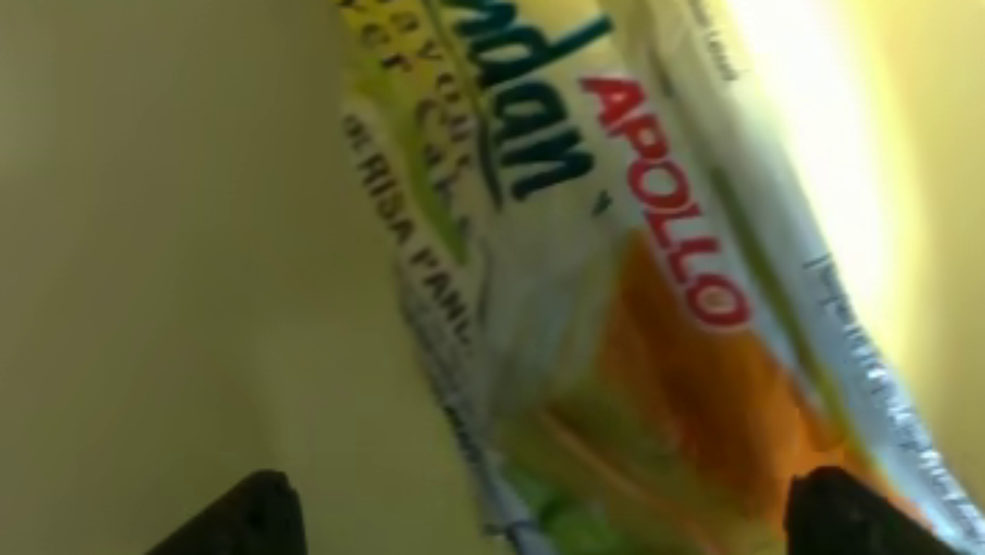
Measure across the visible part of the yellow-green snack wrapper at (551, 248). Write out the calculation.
Physical span ≈ 4.5 cm
Endpoints: (408, 323), (773, 134)
Span in pixels = √((773 - 408)² + (323 - 134)²) = 411 px
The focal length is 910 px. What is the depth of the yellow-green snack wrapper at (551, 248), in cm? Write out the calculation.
Distance = focal length · physical span / span in pixels = 910 · 4.5 / 411 = 10.0 cm
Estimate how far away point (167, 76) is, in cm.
10.3
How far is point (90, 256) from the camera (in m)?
0.100
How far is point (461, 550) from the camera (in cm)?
10.8
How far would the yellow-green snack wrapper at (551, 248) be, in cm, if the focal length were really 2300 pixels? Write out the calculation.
Distance = focal length · physical span / span in pixels = 2300 · 4.5 / 411 = 25.2 cm
